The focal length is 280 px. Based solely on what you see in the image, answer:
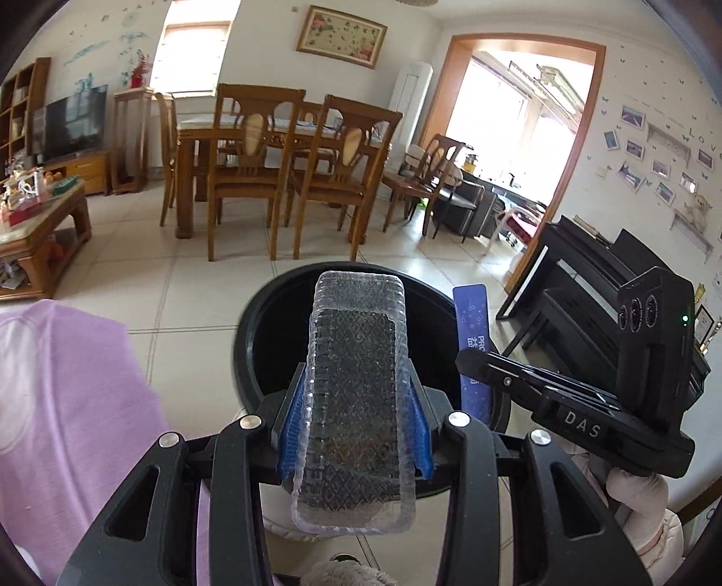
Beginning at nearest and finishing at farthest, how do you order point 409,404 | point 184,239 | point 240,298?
point 409,404, point 240,298, point 184,239

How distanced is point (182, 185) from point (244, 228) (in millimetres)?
583

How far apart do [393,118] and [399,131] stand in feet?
6.150

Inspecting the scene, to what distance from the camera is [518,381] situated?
141 millimetres

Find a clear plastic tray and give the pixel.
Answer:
(357,397)

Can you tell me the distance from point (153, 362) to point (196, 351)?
19.9 cm

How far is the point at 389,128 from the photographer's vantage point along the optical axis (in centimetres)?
129.0

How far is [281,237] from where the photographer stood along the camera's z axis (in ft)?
6.139

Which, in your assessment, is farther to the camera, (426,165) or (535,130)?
(535,130)

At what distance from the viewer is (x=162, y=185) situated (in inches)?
86.81

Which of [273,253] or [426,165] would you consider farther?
[426,165]

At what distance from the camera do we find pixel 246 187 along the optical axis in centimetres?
134.4

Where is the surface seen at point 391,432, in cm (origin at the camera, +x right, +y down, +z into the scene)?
(1.2, 4.2, 8.2)

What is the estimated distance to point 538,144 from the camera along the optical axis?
10.720 feet

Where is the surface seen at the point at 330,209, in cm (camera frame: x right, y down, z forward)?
(-22.4, -85.1, 247.2)

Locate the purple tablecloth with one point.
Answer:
[68,406]

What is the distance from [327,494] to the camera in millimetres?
69

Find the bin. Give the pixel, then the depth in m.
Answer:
(253, 343), 0.215 m

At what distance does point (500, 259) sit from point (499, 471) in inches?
124.64

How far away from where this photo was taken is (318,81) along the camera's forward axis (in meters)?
2.415
